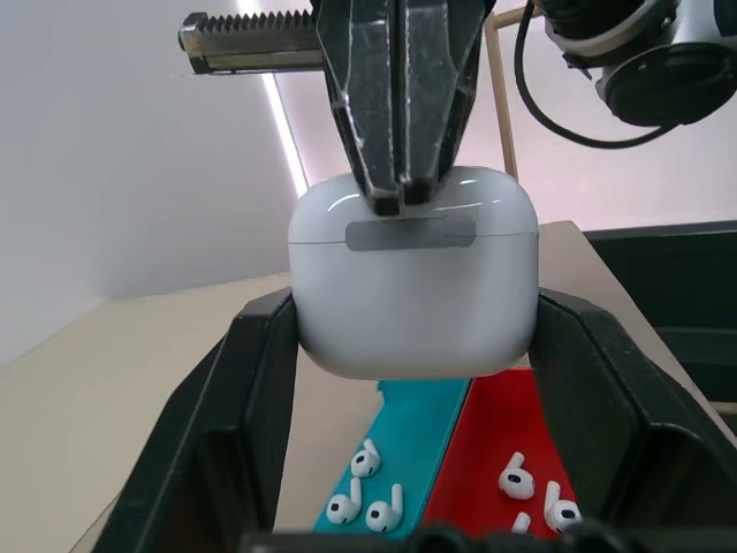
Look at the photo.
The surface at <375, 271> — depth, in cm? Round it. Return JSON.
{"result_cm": 9}
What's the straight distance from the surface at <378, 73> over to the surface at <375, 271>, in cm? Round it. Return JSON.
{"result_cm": 3}
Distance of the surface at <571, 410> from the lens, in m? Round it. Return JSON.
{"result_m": 0.08}
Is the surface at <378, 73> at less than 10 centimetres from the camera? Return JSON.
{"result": true}
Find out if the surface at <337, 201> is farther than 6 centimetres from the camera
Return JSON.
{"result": true}
